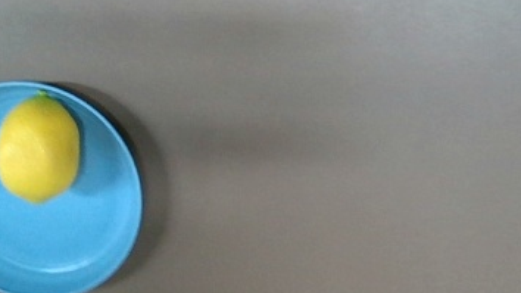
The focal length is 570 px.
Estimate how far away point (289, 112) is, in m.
0.496
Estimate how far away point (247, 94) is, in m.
0.496
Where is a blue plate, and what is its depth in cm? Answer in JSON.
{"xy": [65, 251], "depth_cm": 51.9}
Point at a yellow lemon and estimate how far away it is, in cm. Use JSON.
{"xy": [39, 150], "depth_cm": 44.9}
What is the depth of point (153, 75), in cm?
49.8
